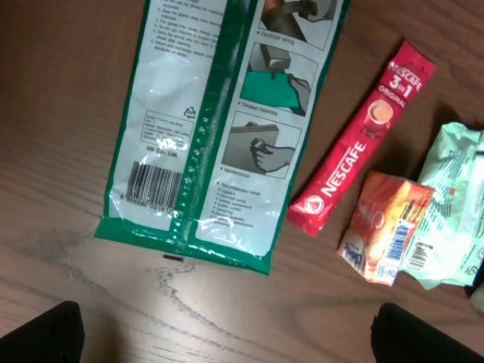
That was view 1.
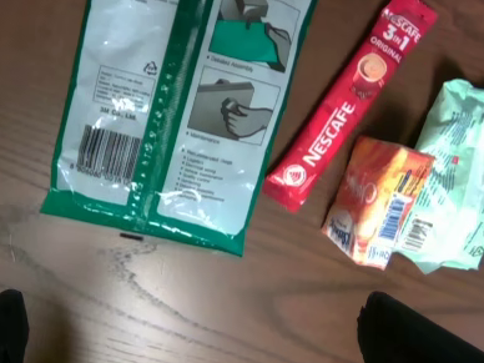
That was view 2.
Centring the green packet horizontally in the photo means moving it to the left.
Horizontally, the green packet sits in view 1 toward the right.
